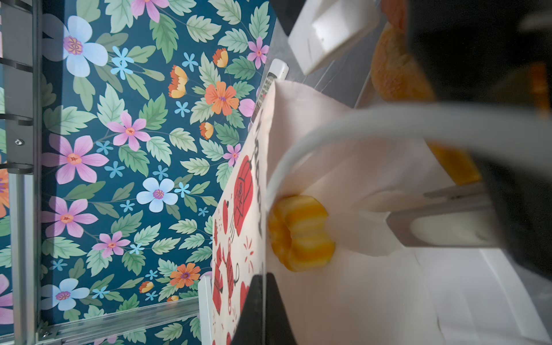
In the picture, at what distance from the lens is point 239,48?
44.7 cm

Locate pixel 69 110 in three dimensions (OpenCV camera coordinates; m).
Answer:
(-0.360, -0.112, 0.354)

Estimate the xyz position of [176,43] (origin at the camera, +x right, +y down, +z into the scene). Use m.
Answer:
(-0.182, -0.252, 0.394)

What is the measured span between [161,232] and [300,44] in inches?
21.29

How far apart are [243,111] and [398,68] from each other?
0.380m

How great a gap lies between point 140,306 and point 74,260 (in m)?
0.214

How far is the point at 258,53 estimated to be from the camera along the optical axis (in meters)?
0.467

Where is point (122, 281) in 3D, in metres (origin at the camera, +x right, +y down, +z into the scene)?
(-0.365, 0.254, 0.494)

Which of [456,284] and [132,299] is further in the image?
[132,299]

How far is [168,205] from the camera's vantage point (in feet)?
1.601

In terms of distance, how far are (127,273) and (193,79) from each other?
0.482 m

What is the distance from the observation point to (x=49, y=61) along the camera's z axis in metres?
0.323

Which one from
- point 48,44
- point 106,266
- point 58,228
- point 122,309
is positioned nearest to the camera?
point 48,44

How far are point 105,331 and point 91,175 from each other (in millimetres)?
385

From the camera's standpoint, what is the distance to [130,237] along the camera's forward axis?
0.470 meters

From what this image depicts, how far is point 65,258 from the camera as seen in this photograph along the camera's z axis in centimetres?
42.1

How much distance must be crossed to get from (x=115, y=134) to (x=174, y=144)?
0.110 m

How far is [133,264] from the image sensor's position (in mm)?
494

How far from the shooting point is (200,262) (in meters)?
0.585

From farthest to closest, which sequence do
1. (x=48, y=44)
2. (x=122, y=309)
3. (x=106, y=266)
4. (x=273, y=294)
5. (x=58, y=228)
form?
(x=122, y=309) → (x=106, y=266) → (x=58, y=228) → (x=48, y=44) → (x=273, y=294)

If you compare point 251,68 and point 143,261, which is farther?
point 143,261

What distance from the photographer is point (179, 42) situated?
0.397 m
